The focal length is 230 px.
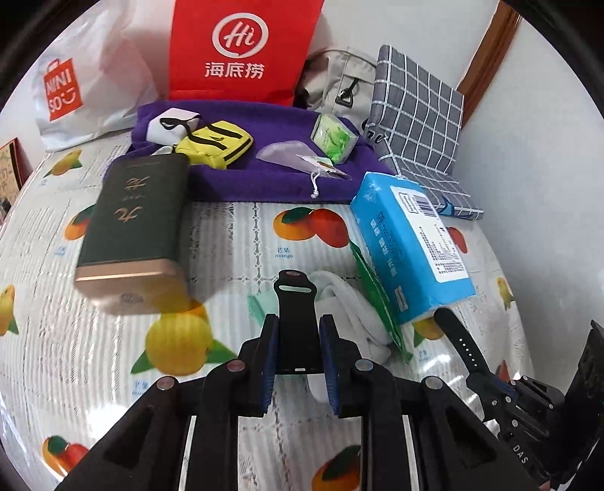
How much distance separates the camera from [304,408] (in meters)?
0.148

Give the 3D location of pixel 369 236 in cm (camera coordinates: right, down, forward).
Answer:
(7.6, -2.8, 24.0)

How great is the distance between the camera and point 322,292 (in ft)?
0.607

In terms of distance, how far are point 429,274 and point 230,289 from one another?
16.9 cm

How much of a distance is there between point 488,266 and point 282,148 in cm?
40.9

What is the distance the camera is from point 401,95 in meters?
0.293

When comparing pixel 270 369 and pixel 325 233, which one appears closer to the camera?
pixel 270 369

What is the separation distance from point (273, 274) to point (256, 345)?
113mm

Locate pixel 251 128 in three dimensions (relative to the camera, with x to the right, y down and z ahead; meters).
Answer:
(-0.073, -0.210, 0.318)

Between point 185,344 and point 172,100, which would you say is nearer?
point 185,344

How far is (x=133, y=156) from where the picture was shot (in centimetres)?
18.8

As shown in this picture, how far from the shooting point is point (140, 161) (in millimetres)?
149

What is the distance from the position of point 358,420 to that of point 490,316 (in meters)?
0.270

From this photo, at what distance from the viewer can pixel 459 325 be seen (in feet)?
0.510

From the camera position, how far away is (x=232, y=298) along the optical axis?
0.181 meters

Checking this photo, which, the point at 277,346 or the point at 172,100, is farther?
the point at 172,100

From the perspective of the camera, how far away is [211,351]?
15.4cm

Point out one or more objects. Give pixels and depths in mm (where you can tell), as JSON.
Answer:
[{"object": "dark green box", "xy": [132, 234], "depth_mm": 117}, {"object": "purple cloth", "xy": [264, 166]}, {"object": "yellow pouch", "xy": [215, 145], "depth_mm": 221}, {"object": "fruit-print tablecloth", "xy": [234, 241], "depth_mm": 210}, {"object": "green packet", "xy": [377, 298], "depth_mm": 187}, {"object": "white glove", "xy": [351, 309], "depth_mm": 176}]
